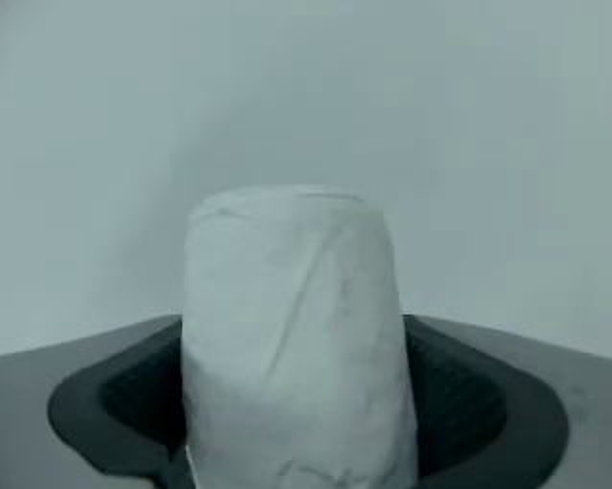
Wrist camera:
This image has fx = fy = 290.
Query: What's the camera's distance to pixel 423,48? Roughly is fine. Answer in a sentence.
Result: Seen from the camera, pixel 423,48 lies at a depth of 32 cm.
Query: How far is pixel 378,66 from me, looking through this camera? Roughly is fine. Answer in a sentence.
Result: The range from the camera to pixel 378,66 is 32 cm.
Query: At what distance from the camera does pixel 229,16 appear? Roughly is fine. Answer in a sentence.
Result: Along the camera's viewing axis, pixel 229,16 is 33 cm out.
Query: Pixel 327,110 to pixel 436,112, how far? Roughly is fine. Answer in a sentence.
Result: Between pixel 327,110 and pixel 436,112, the distance is 14 cm.
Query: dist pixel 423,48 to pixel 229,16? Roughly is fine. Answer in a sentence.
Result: The estimated distance from pixel 229,16 to pixel 423,48 is 29 cm.
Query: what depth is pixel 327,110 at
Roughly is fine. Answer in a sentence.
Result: Pixel 327,110 lies at roughly 32 cm from the camera.
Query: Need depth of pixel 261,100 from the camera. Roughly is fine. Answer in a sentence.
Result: Pixel 261,100 has a depth from the camera of 32 cm.
